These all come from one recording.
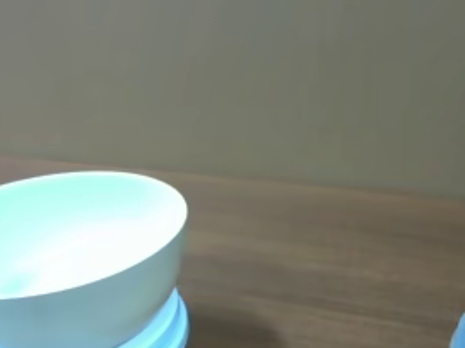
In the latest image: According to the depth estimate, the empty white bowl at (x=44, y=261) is 0.422m from the camera.
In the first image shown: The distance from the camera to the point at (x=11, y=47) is 0.746m.
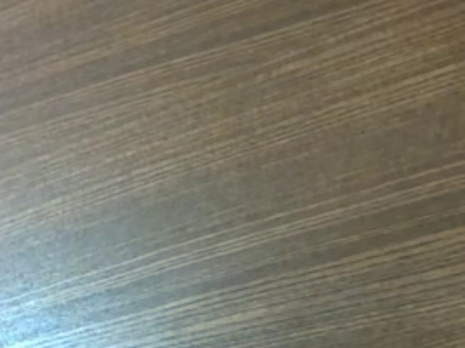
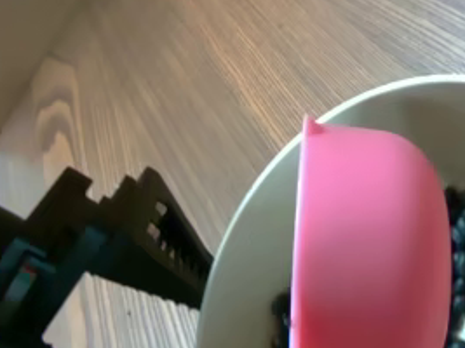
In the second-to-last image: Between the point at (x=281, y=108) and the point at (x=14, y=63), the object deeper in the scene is the point at (x=14, y=63).
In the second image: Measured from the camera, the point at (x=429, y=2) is 0.267m away.
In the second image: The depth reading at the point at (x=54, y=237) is 0.307m.
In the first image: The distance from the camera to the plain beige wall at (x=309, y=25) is 0.588m.
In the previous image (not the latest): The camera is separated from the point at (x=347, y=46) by 0.276m.
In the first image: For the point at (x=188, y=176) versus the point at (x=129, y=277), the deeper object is the point at (x=188, y=176).
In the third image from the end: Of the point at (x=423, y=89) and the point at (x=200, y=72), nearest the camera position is the point at (x=423, y=89).
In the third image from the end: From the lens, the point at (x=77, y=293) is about 0.293m away.
